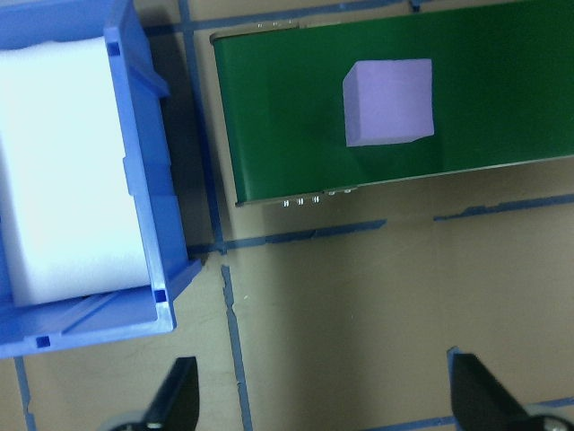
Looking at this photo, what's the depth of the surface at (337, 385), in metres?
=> 0.465 metres.
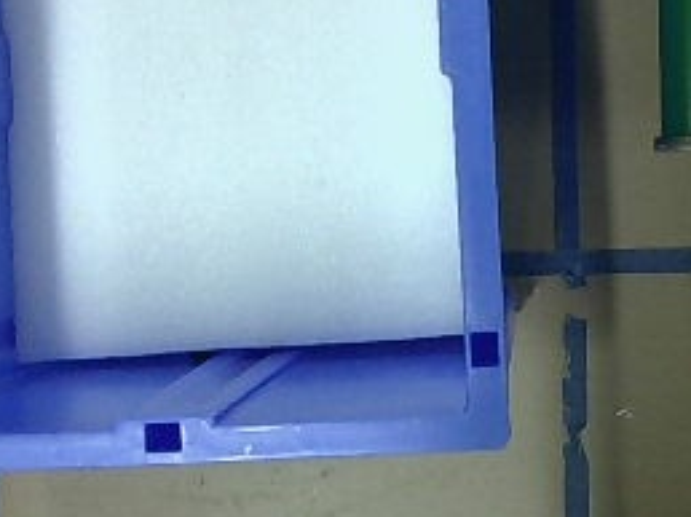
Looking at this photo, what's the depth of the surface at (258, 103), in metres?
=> 0.462 metres.
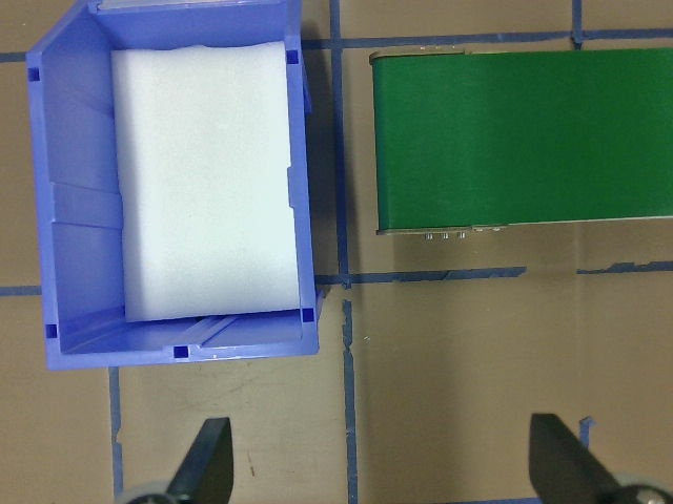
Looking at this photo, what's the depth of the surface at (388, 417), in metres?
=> 0.494 metres.
